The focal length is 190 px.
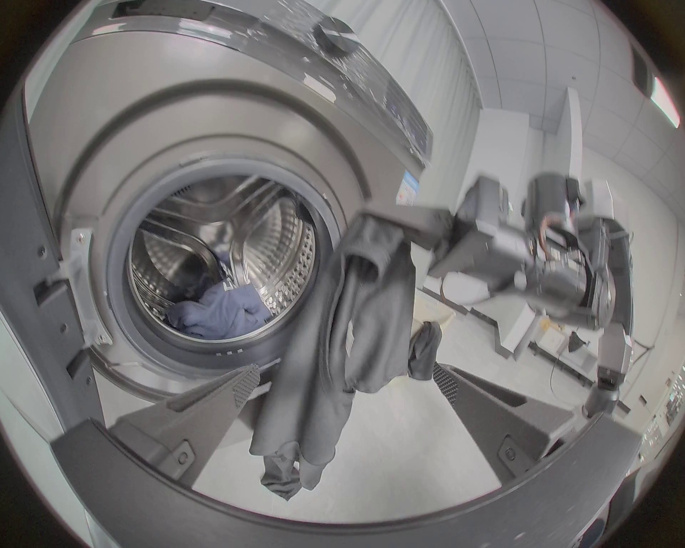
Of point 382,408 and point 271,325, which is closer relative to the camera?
point 271,325

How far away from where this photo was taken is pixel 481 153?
5.621 feet

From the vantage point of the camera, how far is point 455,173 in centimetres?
168.3

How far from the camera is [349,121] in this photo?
192mm

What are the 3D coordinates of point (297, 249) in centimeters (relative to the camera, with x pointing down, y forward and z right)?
(-7.3, 57.0, -14.1)

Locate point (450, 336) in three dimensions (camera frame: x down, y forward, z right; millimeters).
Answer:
(537, 1387, 916)

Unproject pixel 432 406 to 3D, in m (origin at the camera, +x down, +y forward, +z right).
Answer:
(0.585, 0.653, 0.394)

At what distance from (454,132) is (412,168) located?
1854 millimetres

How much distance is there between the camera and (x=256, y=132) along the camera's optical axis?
0.15 m

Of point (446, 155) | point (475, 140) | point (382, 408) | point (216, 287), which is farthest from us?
point (475, 140)

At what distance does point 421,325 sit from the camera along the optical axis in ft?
1.97

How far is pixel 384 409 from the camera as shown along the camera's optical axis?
599 millimetres

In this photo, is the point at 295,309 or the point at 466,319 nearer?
the point at 295,309

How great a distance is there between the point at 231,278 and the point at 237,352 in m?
0.24

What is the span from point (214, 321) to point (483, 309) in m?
2.69

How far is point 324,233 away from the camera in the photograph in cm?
27.0

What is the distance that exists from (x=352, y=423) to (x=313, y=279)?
0.52 metres

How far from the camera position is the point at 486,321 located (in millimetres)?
1991

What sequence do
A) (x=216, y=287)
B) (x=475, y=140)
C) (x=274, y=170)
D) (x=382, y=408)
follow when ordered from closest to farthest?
1. (x=274, y=170)
2. (x=216, y=287)
3. (x=382, y=408)
4. (x=475, y=140)

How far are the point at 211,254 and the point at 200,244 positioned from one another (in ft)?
0.12

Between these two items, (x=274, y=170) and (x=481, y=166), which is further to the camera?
(x=481, y=166)

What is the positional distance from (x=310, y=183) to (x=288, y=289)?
0.39 m

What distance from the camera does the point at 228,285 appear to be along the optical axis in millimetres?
419
